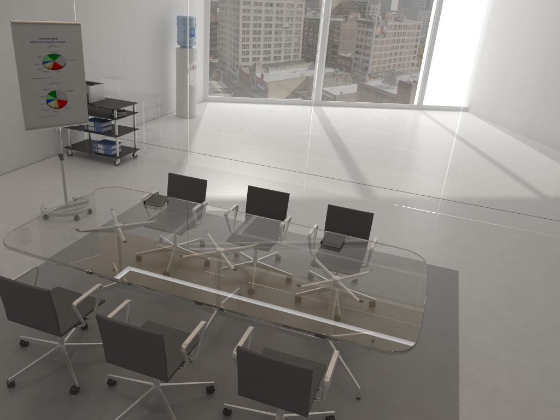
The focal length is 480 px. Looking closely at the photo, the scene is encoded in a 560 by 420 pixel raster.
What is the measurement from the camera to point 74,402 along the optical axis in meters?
3.14

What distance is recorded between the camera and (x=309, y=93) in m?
6.48

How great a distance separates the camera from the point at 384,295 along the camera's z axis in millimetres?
3264

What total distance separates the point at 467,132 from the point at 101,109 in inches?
205

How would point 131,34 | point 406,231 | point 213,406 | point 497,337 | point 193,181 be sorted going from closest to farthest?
point 213,406 → point 497,337 → point 193,181 → point 406,231 → point 131,34

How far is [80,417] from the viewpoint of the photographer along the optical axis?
303 cm

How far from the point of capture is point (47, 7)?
6.68 meters

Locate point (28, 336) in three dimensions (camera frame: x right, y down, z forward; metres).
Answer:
(-1.91, 0.96, 3.68)

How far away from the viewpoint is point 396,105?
617 centimetres

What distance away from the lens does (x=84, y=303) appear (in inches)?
134

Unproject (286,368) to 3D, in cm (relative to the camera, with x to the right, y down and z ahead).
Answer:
(3, 82, 250)

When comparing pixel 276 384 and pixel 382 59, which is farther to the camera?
pixel 382 59

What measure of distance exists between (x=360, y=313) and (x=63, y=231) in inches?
91.3

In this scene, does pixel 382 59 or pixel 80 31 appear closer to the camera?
pixel 80 31

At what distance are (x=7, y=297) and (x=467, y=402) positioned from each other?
3.16m

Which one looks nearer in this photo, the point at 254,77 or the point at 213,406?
the point at 213,406

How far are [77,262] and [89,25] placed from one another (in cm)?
512

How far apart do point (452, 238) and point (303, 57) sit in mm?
2972

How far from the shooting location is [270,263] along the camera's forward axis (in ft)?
11.6

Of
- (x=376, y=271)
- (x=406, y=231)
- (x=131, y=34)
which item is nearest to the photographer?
(x=376, y=271)

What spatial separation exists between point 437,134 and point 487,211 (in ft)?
4.00

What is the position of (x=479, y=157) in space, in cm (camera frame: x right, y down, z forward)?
(251, -65, 608)

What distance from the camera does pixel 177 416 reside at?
310 cm
